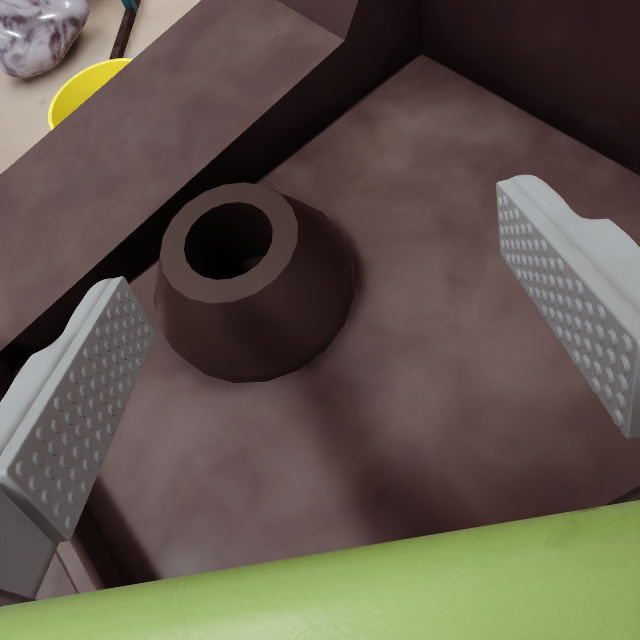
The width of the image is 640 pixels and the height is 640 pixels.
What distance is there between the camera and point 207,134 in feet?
0.935

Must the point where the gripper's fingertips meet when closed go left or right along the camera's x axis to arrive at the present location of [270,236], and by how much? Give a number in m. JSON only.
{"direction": "left", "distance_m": 0.021}

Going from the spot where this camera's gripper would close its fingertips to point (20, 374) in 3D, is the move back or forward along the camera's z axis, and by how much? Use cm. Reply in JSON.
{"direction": "back", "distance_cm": 3.1}

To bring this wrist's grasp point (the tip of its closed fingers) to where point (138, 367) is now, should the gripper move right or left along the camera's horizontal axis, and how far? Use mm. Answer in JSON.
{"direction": "left", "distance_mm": 48}

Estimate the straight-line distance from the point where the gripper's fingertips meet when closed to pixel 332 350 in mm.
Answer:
98

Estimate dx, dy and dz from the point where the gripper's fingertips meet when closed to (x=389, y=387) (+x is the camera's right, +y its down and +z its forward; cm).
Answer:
(3.3, 4.6, 8.0)

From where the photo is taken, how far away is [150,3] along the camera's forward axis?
1870 mm

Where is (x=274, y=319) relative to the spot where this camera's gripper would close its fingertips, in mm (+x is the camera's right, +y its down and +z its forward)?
(-17, 15, 69)

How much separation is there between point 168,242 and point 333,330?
83 millimetres

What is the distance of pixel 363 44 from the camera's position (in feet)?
0.971

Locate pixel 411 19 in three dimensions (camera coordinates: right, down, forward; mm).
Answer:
(55, -182, 309)

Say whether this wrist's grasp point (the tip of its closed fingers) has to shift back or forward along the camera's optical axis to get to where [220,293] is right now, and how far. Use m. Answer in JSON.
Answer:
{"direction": "forward", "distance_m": 0.063}

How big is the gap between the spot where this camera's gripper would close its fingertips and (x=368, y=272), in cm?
11.1

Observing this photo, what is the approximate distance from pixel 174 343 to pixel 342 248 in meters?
0.090

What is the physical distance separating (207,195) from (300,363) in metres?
0.088

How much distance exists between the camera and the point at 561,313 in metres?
0.105

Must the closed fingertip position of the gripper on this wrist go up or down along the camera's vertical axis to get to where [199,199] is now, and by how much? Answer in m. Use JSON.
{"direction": "up", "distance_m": 0.039}

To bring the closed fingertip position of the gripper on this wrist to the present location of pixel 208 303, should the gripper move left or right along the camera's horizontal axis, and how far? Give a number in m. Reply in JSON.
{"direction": "left", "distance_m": 0.043}

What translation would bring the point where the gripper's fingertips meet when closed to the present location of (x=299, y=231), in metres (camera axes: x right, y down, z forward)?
(-0.006, -0.022, 0.071)

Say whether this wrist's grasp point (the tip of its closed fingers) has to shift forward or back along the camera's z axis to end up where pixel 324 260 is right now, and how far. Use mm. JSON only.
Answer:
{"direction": "forward", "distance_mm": 80}
